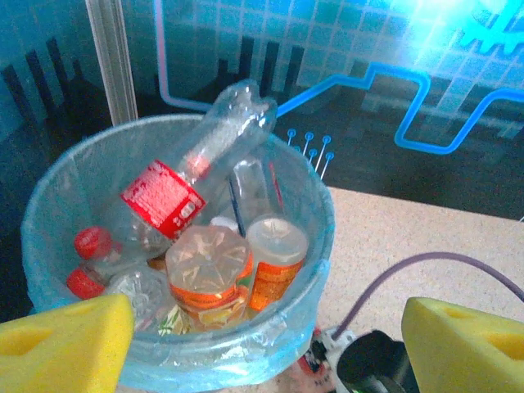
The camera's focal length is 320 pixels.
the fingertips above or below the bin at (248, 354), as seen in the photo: Above
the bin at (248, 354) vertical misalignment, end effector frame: Down: 0.125 m
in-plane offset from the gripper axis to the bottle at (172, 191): Left: 0.080 m, then down: 0.046 m
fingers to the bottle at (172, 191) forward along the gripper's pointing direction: 0.171 m
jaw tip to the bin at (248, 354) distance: 0.148 m
